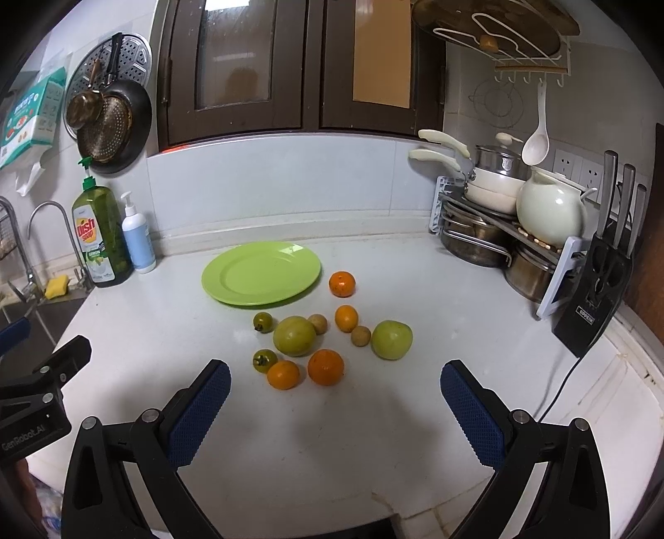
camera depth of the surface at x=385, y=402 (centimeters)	25.7
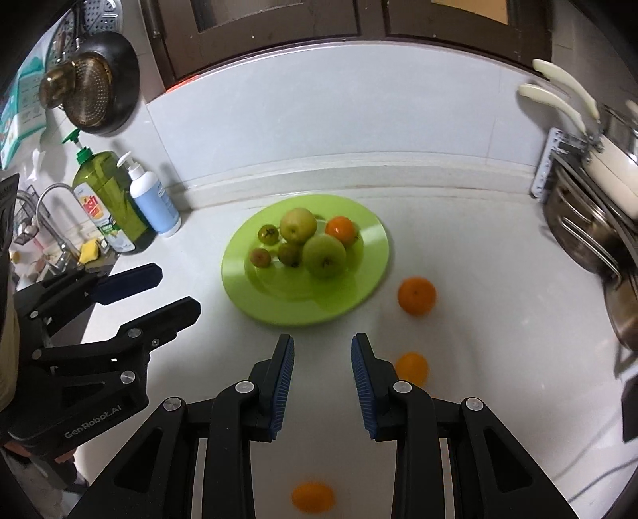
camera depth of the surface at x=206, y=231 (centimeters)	39.8
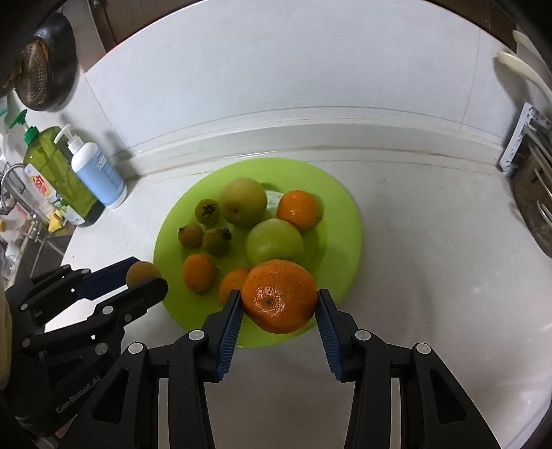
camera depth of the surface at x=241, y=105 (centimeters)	24.9
